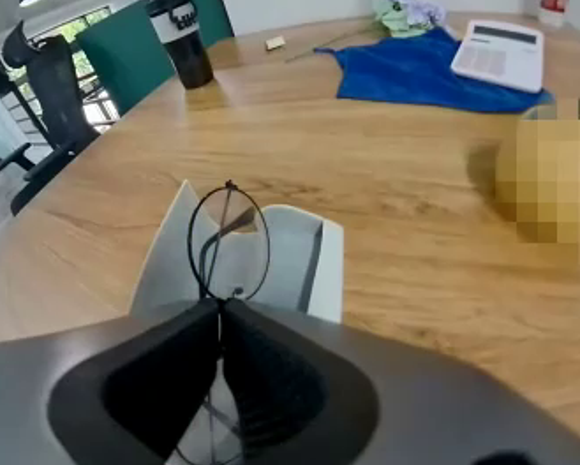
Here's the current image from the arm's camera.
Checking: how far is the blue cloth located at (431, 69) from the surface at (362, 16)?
~41.6 cm

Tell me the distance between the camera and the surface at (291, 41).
~51.1 cm

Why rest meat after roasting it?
Resting lets the juices settle back through the meat, so less runs out when it's cut.

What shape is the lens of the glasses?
Round, slightly oval

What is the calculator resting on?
The calculator is resting on the blue cloth.

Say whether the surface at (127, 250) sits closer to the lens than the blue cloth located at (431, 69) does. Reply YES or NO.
YES

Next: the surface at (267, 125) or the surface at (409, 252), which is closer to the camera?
the surface at (409, 252)

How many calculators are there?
There is one calculator.

